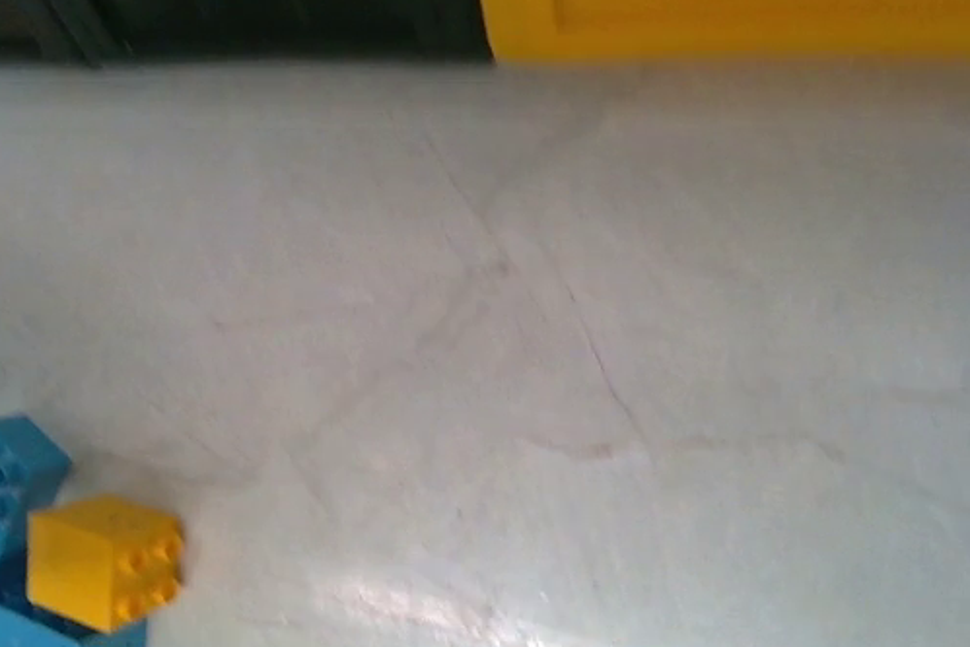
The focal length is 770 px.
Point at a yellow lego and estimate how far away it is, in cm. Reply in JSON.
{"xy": [103, 554], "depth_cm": 24.1}
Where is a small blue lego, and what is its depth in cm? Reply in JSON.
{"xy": [14, 475], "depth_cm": 27.3}
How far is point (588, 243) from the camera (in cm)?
19.2
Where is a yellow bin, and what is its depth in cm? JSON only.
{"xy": [562, 0], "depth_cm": 15.0}
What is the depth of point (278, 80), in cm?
22.7
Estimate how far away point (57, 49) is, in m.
0.219
